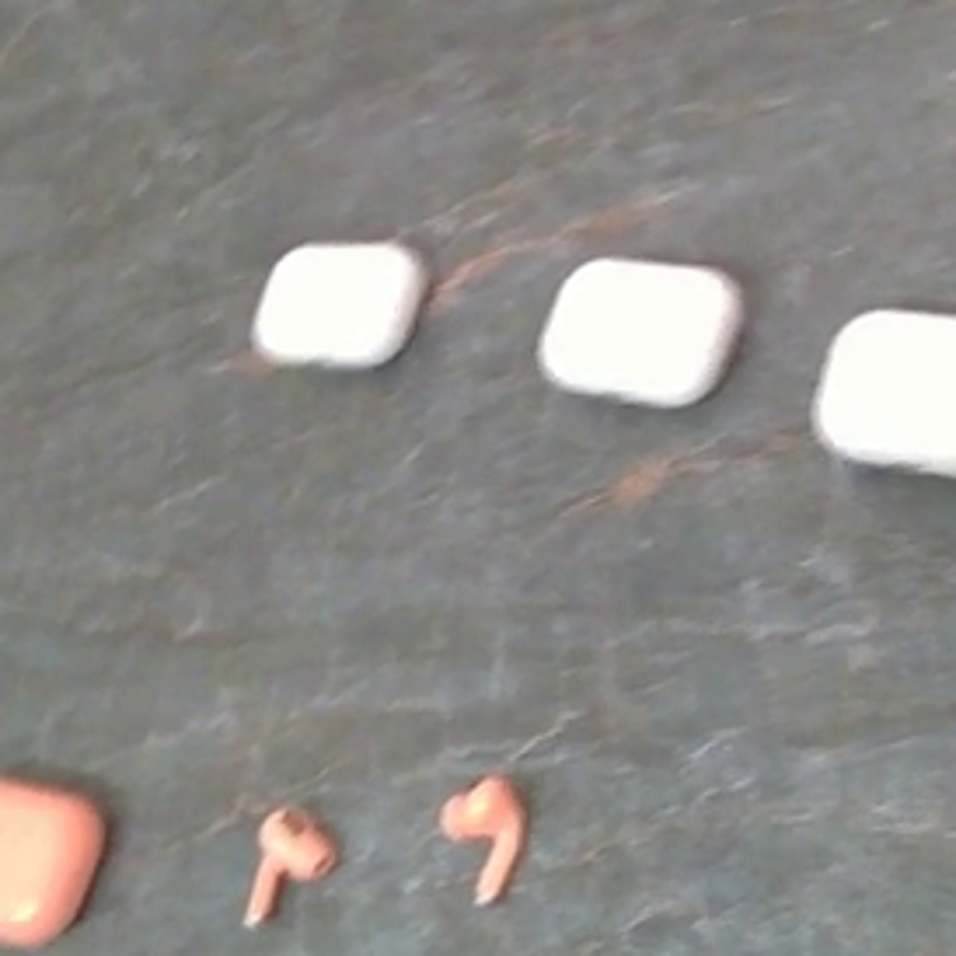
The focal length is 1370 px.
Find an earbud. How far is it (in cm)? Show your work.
Location: (479, 814)
Endpoints: (469, 790), (510, 875)
Apparent size = sqrt((510 - 469)^2 + (875 - 790)^2) = 94 px
Real size ≈ 2.5 cm
Distance from the camera = focal length * real size / apparent size = 1370 * 2.5 / 94 = 36.4 cm
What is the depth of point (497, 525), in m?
0.418
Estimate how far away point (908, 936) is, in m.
0.322
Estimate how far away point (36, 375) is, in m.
0.531
